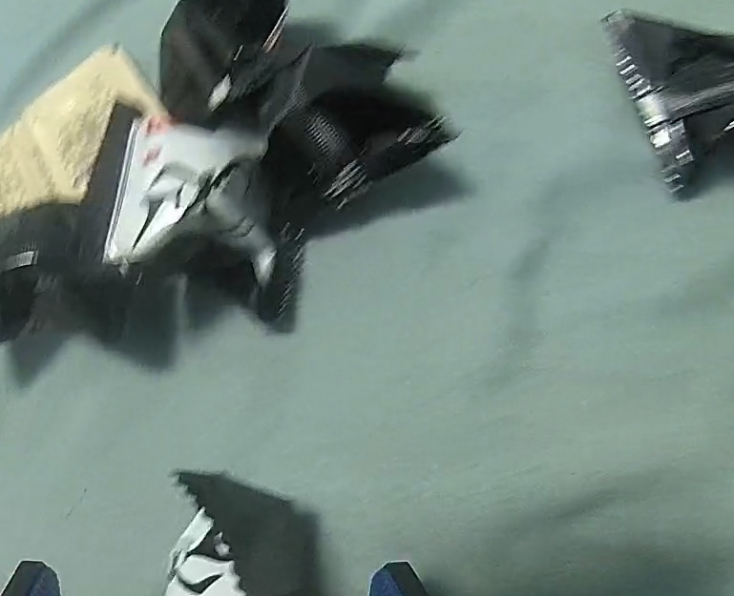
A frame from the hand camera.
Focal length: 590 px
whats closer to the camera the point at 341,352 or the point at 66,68 The point at 341,352
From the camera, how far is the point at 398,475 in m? 0.142 meters
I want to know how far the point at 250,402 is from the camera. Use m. 0.153 meters
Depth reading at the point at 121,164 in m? 0.142 meters
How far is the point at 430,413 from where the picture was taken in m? 0.147 meters
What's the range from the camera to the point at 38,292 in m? 0.145 meters
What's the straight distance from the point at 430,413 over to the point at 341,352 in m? 0.028 meters
